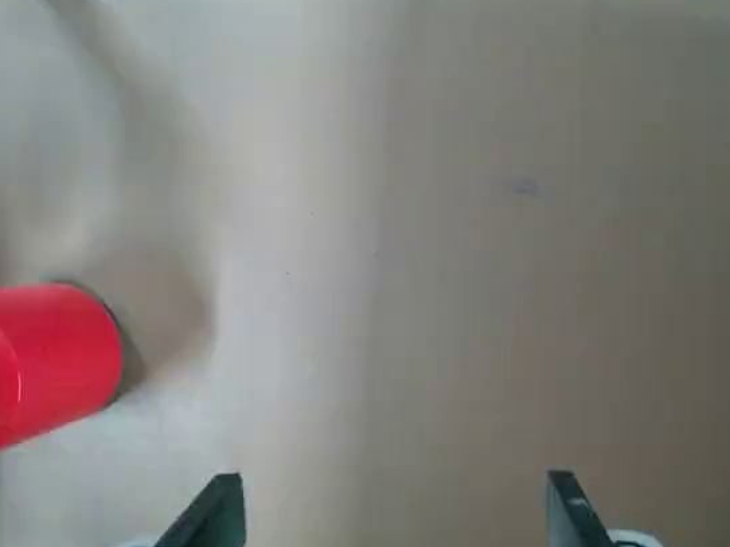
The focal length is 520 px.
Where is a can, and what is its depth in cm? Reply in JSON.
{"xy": [50, 360], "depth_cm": 55.8}
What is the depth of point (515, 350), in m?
0.652
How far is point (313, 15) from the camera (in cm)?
63.8
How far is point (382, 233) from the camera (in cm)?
65.1
